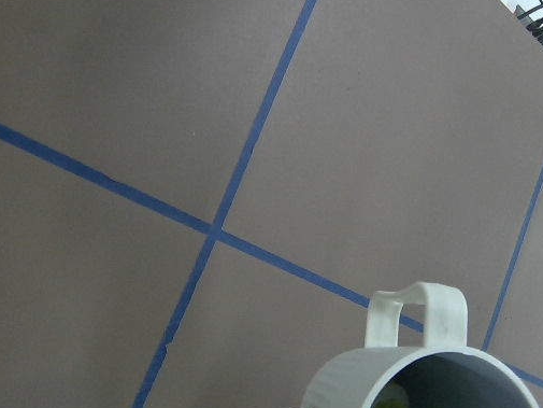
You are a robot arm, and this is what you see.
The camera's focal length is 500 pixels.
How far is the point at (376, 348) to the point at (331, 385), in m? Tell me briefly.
I'd say 0.028 m.
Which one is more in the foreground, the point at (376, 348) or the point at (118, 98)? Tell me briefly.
The point at (376, 348) is nearer.
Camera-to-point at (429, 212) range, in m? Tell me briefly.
0.558 m.
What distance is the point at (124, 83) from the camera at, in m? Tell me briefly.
About 0.399 m.
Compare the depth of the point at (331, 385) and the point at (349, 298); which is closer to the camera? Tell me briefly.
The point at (331, 385) is the nearer one.
